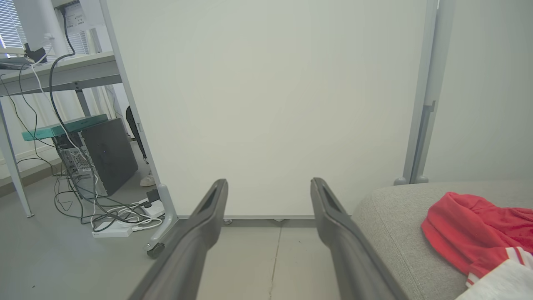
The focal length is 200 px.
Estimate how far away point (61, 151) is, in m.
1.16
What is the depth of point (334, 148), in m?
0.70
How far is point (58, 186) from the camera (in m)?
1.57
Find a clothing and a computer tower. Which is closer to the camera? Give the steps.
Clothing: pixel (478, 232), depth ≈ 22.7 cm
Computer tower: pixel (102, 140), depth ≈ 132.3 cm
Depths: 22.7 < 132.3
Answer: clothing
